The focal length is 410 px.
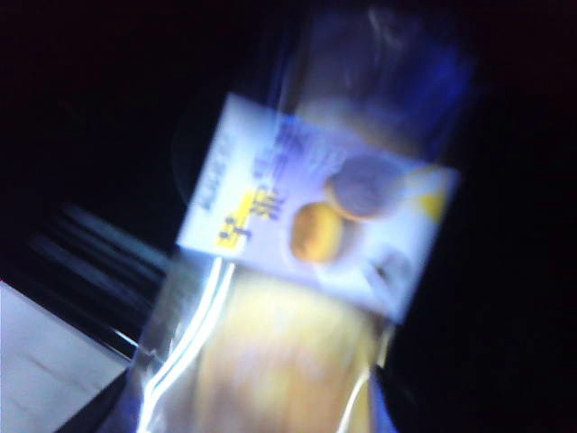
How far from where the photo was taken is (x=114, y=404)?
87 millimetres

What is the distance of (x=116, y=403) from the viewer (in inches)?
3.47

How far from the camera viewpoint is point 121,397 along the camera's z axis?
0.091 meters
